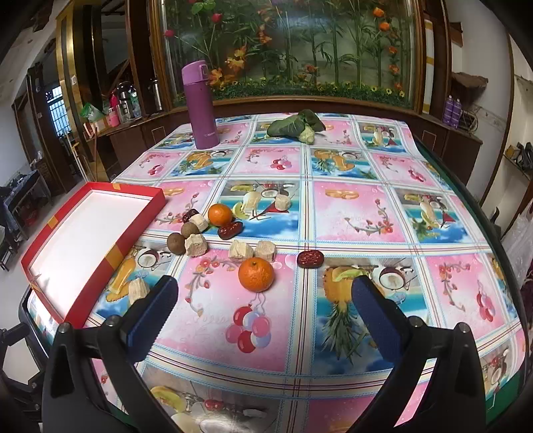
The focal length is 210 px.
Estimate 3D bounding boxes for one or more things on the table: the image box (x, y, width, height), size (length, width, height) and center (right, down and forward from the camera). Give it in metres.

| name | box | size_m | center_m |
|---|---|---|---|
| beige dried root cube | [185, 234, 23, 23] | [0.025, 0.016, 0.020] | [-0.080, 0.034, 0.225] |

